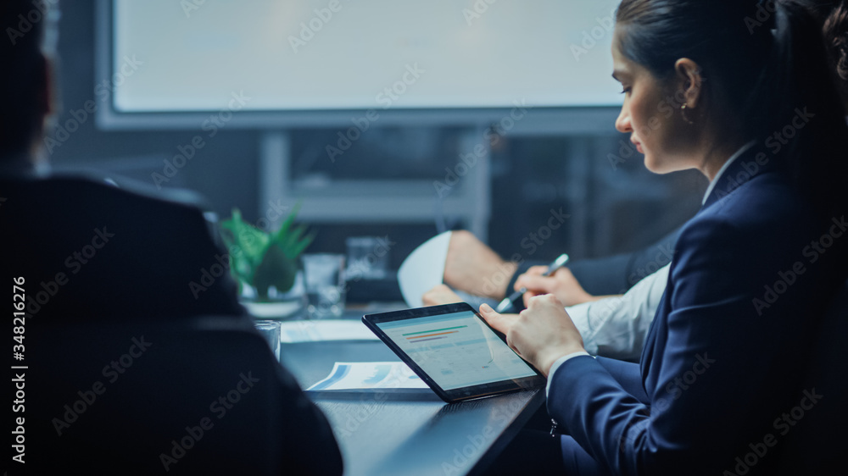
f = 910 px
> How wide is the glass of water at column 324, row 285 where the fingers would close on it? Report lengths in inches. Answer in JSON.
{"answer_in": 2.7}
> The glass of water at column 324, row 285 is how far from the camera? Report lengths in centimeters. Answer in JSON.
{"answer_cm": 161.8}
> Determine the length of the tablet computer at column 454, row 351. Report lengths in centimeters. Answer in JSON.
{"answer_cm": 23.0}
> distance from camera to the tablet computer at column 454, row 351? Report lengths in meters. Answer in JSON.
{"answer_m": 1.100}
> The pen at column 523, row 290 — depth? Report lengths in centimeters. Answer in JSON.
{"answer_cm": 152.9}
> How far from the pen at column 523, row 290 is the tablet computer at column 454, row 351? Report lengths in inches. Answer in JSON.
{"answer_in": 17.8}
